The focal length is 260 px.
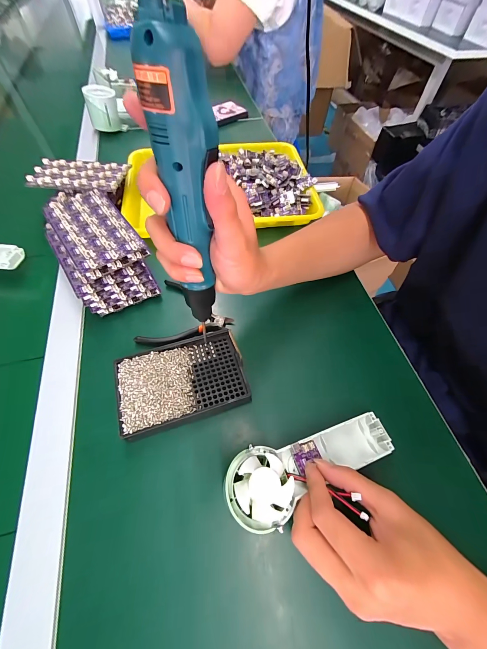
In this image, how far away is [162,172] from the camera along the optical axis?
0.560 ft

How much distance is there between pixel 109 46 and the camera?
95.3 cm

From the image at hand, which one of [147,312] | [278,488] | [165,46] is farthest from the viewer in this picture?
[147,312]

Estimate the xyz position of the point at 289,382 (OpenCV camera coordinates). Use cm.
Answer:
(6.5, 8.4, 35.4)

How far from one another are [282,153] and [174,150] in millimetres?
454

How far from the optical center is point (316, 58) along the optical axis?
0.894 metres

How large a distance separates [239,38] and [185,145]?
95.0cm

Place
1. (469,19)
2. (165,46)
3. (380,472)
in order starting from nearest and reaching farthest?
(165,46) → (380,472) → (469,19)

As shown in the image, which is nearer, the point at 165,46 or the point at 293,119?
the point at 165,46

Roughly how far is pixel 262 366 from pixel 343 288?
0.164 meters

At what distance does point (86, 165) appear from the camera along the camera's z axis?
0.449 m

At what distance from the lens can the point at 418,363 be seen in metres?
0.356

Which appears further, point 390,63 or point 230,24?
point 390,63

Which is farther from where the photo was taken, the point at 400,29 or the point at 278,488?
the point at 400,29

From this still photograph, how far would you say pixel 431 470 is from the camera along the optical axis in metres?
0.261

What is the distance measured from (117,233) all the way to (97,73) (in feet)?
2.025

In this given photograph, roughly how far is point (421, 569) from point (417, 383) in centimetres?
19.6

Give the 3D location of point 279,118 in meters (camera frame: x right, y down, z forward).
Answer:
(0.127, -0.719, 0.931)

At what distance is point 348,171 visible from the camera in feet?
5.169

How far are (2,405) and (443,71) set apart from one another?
6.077 ft

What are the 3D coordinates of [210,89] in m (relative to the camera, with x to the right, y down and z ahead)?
(-0.100, -0.717, 0.825)

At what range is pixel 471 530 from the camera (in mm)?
230

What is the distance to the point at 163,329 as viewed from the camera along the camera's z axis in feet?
1.216
